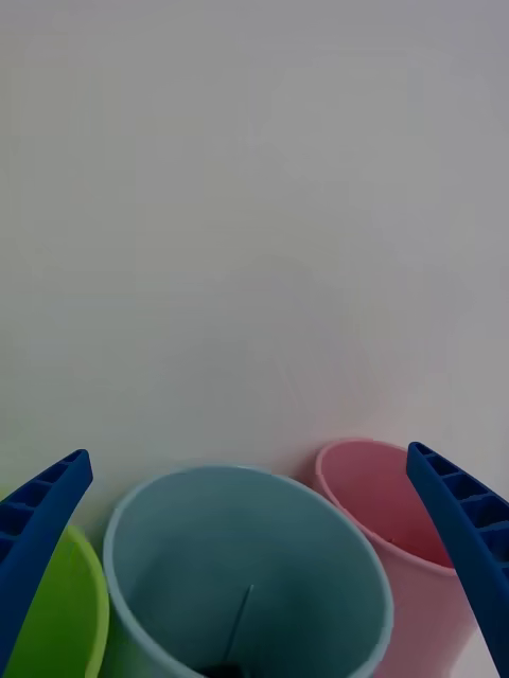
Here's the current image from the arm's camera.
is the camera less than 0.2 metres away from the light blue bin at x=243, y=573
No
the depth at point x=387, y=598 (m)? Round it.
Looks like 0.23 metres.
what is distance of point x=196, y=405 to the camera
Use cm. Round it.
Roughly 30 centimetres from the viewpoint.
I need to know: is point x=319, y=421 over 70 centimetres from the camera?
No
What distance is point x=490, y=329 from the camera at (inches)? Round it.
The camera is 18 inches from point x=490, y=329.
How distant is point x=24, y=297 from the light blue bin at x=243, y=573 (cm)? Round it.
Just about 25 centimetres.
